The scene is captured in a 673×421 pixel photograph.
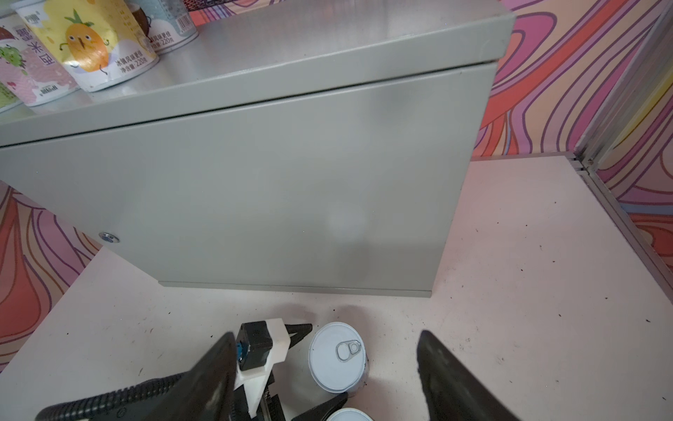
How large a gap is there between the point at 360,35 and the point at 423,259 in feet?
0.807

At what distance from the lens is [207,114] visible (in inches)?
7.30

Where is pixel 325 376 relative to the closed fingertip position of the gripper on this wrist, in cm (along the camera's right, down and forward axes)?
(0.5, 14.4, 19.8)

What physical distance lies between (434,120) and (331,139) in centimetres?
7.6

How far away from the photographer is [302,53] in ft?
0.508

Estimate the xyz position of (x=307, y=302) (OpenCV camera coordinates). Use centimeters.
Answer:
(-2.6, 15.4, 41.6)

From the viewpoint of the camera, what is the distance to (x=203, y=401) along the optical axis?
69mm

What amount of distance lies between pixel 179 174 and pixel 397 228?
23.6 centimetres

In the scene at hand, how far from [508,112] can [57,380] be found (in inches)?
39.21

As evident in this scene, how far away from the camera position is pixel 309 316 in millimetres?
402

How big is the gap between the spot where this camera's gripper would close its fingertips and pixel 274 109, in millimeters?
148

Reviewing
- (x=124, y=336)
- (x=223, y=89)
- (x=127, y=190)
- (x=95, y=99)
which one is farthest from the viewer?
(x=124, y=336)

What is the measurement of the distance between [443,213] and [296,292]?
0.295m

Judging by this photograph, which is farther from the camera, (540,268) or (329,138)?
(540,268)

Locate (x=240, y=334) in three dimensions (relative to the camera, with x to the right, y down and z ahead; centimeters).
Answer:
(-8.2, 11.8, 23.9)

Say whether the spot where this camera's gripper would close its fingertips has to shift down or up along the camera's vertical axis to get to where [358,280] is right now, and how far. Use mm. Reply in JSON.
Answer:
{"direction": "down", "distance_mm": 54}

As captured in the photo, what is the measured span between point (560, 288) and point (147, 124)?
550 millimetres

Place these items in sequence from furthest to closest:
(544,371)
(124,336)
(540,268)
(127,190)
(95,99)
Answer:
(124,336) → (540,268) → (544,371) → (127,190) → (95,99)

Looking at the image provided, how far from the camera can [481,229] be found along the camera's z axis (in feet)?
1.410

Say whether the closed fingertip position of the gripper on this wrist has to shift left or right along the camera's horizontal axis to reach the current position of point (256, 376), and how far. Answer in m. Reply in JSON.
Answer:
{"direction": "left", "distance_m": 0.064}

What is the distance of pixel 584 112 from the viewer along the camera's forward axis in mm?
462

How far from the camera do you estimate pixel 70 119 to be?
206mm

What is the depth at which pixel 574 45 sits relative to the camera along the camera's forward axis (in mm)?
397

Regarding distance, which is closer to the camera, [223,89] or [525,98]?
[223,89]

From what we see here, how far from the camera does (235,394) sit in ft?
0.822

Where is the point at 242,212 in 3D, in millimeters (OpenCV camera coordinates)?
(-93, 3, 274)
